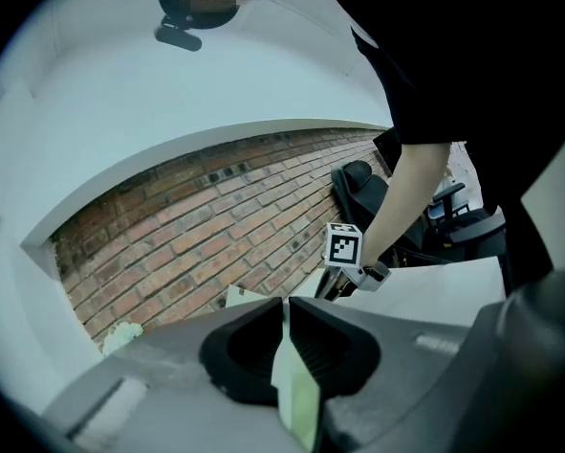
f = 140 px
depth of point (374, 201)
In cm, please.
around 65.4 cm
Point (272, 209) is it farther from camera than point (181, 129)?
yes
What's the distance from my viewpoint to point (280, 170), in cm?
around 68.2 cm
What distance separates point (353, 127) from the camera, in cm?
around 124.5 cm
Estimate depth: point (378, 236). In cm, please.
around 23.7 cm
Report the depth value at point (394, 236). In cm, please.
around 22.5 cm
what is distance between point (378, 236) and point (280, 170)
In cm, please.
around 56.3 cm
